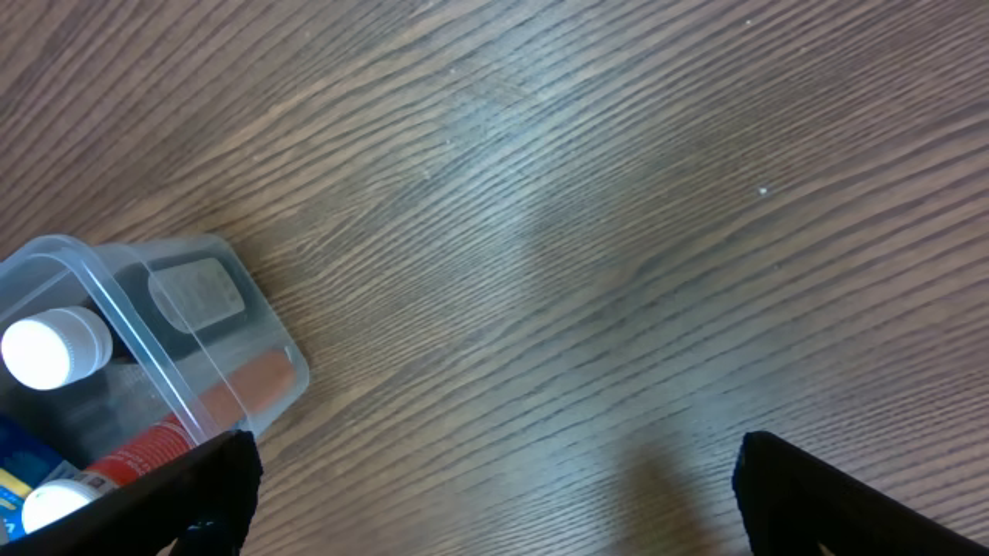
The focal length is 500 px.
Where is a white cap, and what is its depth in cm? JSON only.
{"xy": [56, 345], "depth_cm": 19.4}
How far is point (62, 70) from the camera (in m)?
0.295
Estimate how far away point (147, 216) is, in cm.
30.7
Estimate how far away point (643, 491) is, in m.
0.291
